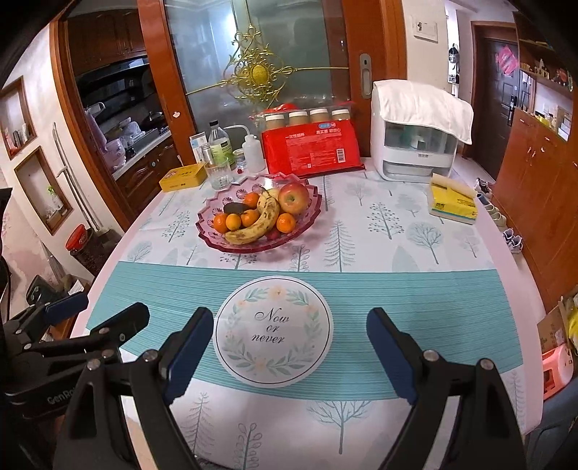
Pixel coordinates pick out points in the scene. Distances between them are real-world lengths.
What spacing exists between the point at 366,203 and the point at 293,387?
450mm

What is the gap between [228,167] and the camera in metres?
0.644

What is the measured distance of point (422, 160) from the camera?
49.6 centimetres

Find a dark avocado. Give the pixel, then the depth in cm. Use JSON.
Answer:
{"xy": [235, 208], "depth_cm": 48.5}

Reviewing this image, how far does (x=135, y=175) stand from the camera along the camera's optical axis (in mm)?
1283

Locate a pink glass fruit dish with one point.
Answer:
[311, 213]

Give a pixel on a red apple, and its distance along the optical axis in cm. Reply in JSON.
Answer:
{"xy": [294, 198], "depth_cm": 44.5}

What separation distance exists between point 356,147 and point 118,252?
0.802 meters

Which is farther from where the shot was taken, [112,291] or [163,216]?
[163,216]

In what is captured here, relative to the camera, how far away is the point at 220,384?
0.934ft

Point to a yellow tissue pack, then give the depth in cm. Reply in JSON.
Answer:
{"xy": [453, 204], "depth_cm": 42.4}

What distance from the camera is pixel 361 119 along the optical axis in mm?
626

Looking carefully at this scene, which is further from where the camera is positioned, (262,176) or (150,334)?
(262,176)

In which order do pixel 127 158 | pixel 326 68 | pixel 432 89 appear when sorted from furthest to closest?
1. pixel 127 158
2. pixel 326 68
3. pixel 432 89

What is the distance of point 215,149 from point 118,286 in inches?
21.03

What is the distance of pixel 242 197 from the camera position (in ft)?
1.803

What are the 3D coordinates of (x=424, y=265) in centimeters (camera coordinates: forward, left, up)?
(38.2, -26.9, -3.3)

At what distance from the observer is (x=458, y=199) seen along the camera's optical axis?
0.423 m

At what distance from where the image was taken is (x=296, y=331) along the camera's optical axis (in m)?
0.337

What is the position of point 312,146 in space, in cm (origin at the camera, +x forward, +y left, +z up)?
(57.9, -6.5, 29.0)

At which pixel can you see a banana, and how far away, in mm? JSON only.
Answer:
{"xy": [258, 222], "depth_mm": 436}

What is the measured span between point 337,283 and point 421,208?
0.322 meters
